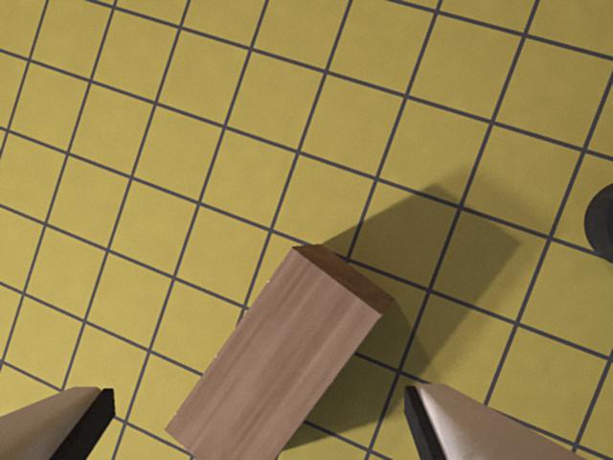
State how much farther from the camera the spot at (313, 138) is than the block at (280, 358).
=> Approximately 48 millimetres.
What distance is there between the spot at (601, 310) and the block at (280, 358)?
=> Roughly 128 millimetres.
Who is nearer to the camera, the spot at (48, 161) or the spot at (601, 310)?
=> It's the spot at (601, 310).
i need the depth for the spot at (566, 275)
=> 231 millimetres or so.
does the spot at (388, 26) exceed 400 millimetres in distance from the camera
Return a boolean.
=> false
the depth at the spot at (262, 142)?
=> Around 261 millimetres.
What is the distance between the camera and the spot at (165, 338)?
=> Somewhere near 272 millimetres.
